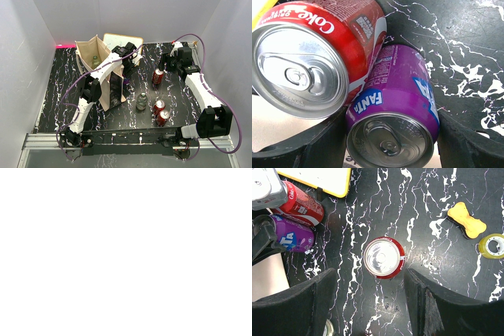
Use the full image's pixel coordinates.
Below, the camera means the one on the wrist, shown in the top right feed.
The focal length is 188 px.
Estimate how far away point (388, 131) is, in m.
0.105
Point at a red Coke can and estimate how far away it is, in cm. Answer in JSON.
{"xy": [312, 54], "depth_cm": 8.8}
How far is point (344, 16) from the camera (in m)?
0.099
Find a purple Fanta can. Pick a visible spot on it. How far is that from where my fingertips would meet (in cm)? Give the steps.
Where the fingertips would meet: at (391, 112), depth ~ 14.9 cm
Purple Fanta can: at (388, 116), depth ~ 10.3 cm
Forward = object depth - fingertip depth = 10.3 - 14.9 = -4.6 cm
Right of the fingertips ~ -0.1 cm
Down from the fingertips ~ -0.4 cm
Distance = sqrt(forward**2 + right**2 + down**2) = sqrt((-4.6)**2 + (-0.1)**2 + (-0.4)**2) = 4.6 cm
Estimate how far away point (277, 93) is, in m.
0.102
